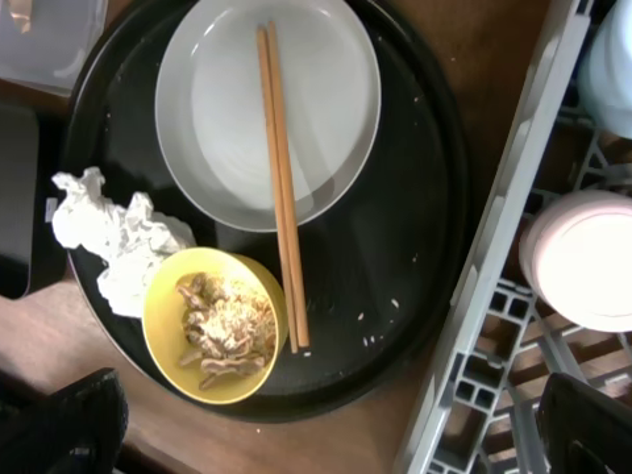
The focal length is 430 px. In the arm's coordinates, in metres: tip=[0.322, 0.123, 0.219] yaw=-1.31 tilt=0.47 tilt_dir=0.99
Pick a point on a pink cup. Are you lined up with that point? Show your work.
Pink cup: pixel (605, 258)
Going straight down, the gripper lands at: (428, 260)
Error right in the picture ≈ 0.084 m
Error up in the picture ≈ 0.019 m
Picture right, in the arm's axes = (cos(yaw), sin(yaw)) = (cos(-1.31), sin(-1.31)) = (0.258, -0.966)
Picture up, in the arm's axes = (-sin(yaw), cos(yaw)) = (0.966, 0.258)
Move = error right · picture right + error up · picture up = 0.084 · (0.258, -0.966) + 0.019 · (0.966, 0.258) = (0.040, -0.076) m
New position = tip + move = (0.322, 0.123) + (0.040, -0.076) = (0.362, 0.047) m
Distance to move = √(0.040² + (-0.076)²) = 0.086 m
Lined up (within 0.02 m)? 0.086 ≥ 0.02, so no
